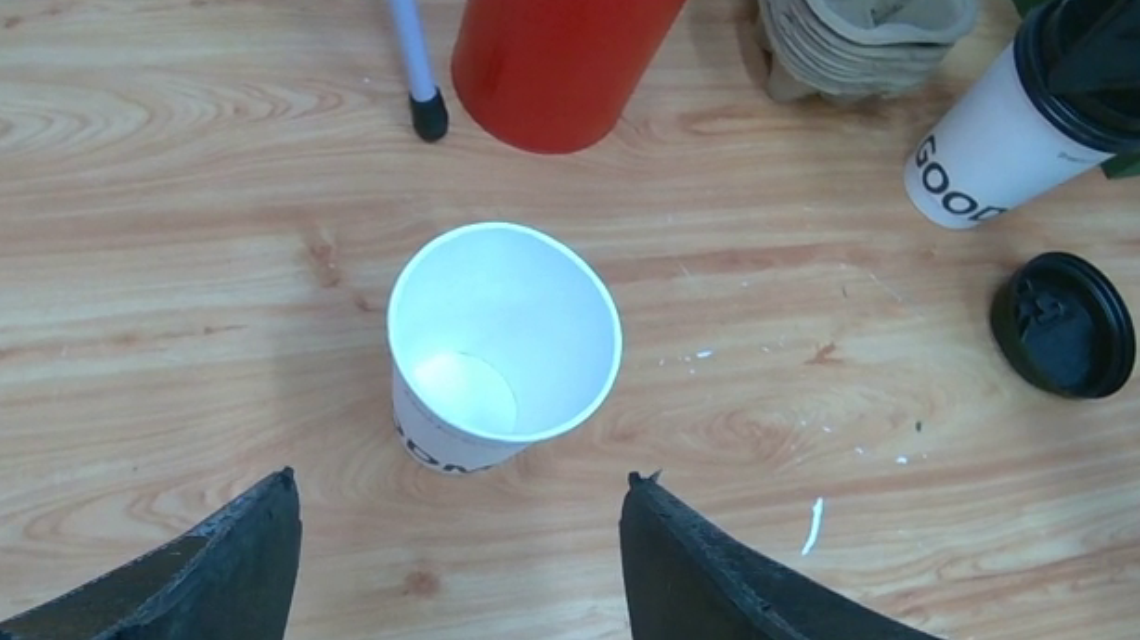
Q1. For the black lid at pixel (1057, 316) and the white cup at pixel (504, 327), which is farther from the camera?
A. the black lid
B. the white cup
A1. A

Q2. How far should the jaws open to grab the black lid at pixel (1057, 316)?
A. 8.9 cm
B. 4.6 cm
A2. A

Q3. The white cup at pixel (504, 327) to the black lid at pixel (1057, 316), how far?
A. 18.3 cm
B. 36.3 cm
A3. B

